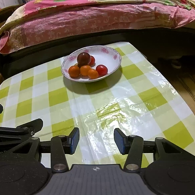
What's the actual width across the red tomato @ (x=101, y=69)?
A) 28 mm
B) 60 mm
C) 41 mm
A)

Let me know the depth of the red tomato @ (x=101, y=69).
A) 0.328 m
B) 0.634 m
A)

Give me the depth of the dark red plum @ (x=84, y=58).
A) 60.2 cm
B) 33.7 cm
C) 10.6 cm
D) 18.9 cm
B)

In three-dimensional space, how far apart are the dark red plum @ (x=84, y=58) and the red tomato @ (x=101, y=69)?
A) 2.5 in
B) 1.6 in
A)

